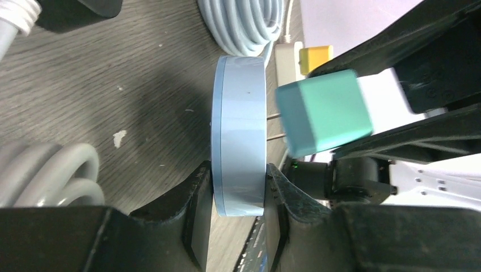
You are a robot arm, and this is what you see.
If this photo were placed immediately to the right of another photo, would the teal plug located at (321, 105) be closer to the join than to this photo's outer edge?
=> no
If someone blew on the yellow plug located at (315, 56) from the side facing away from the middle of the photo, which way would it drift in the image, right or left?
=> left
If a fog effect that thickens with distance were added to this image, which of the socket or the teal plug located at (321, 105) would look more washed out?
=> the socket
